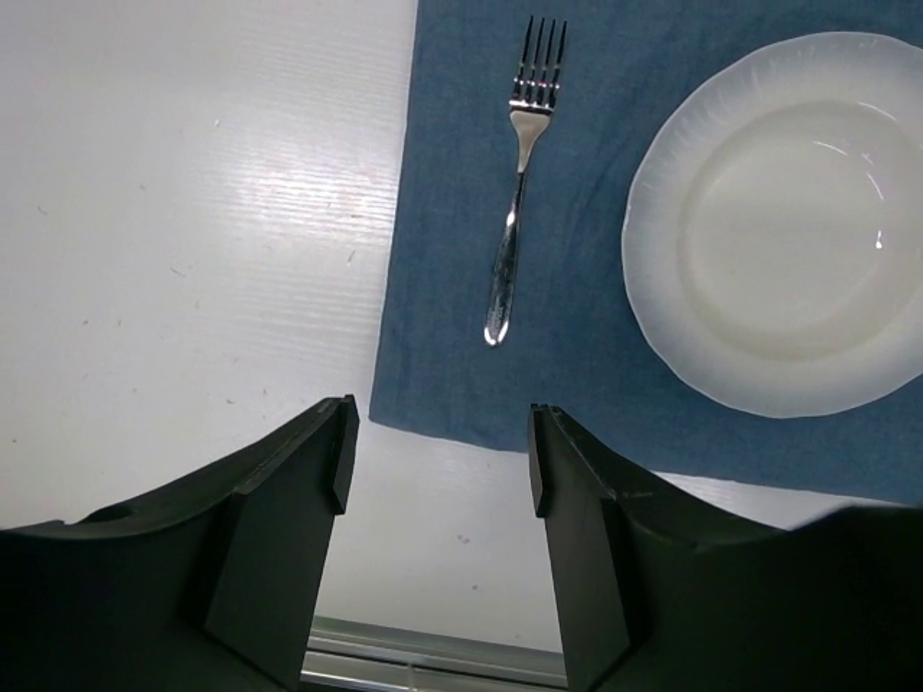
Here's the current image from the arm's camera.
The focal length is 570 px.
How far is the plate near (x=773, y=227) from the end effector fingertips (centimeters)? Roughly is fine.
About 29 centimeters.
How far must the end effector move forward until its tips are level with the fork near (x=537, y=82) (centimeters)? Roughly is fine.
About 25 centimeters.
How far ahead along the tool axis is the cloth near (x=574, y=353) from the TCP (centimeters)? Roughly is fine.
About 15 centimeters.
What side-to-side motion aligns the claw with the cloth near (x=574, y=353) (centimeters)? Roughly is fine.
Right: 8 centimeters.
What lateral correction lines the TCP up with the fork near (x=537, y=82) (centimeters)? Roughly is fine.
Right: 5 centimeters.
